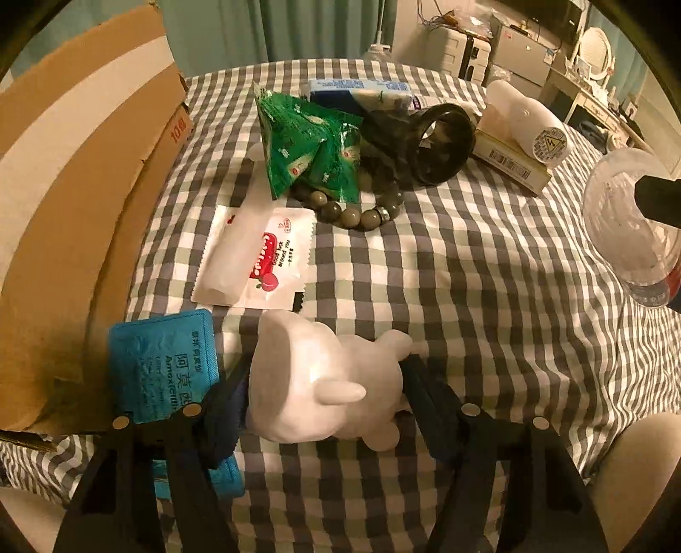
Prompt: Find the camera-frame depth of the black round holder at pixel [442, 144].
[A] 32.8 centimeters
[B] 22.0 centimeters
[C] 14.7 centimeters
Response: C

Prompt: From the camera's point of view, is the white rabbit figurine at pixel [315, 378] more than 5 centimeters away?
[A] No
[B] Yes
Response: B

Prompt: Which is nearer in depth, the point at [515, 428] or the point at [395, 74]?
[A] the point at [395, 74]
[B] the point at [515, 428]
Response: B

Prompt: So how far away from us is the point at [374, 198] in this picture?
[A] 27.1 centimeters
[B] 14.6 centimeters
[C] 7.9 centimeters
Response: B

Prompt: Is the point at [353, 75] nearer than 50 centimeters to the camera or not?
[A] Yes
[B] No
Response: A

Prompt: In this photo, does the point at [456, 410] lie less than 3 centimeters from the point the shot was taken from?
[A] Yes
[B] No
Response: B

